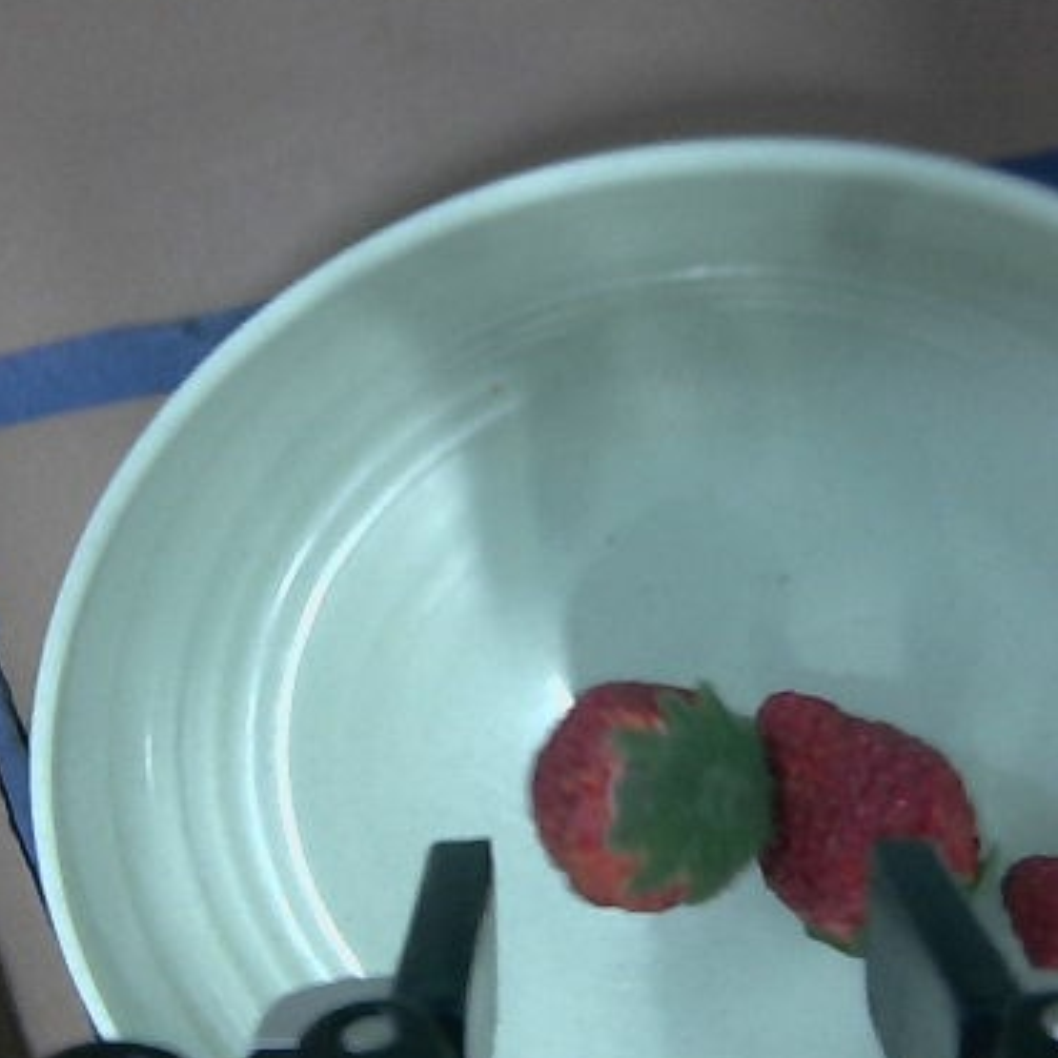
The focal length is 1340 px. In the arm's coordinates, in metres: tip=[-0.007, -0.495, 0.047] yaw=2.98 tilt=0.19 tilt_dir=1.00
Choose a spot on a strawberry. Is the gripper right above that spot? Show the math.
Strawberry: pixel (653, 782)
Where the gripper would land: (689, 826)
Offset right in the picture: about -0.005 m
Offset up in the picture: about 0.005 m
Picture right, in the arm's axes = (cos(yaw), sin(yaw)) = (cos(2.98), sin(2.98)) = (-0.987, 0.161)
Picture up, in the arm's axes = (-sin(yaw), cos(yaw)) = (-0.161, -0.987)
Move = offset right * picture right + offset up * picture up = -0.005 * (-0.987, 0.161) + 0.005 * (-0.161, -0.987) = (0.004, -0.006) m
New position = tip + move = (-0.007, -0.495) + (0.004, -0.006) = (-0.003, -0.501) m
Length of the move = sqrt(0.004^2 + (-0.006)^2) = 0.007 m
Lined up (within 0.02 m)? 0.007 < 0.02, so yes
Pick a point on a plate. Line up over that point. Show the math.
Plate: pixel (873, 427)
Where the gripper would land: (689, 826)
Offset right in the picture: about 0.024 m
Offset up in the picture: about 0.048 m
Picture right, in the arm's axes = (cos(yaw), sin(yaw)) = (cos(2.98), sin(2.98)) = (-0.987, 0.161)
Picture up, in the arm's axes = (-sin(yaw), cos(yaw)) = (-0.161, -0.987)
Move = offset right * picture right + offset up * picture up = 0.024 * (-0.987, 0.161) + 0.048 * (-0.161, -0.987) = (-0.031, -0.044) m
New position = tip + move = (-0.007, -0.495) + (-0.031, -0.044) = (-0.038, -0.539) m
Length of the move = sqrt((-0.031)^2 + (-0.044)^2) = 0.054 m
Lined up before the move (within 0.02 m)? 0.054 >= 0.02, so no
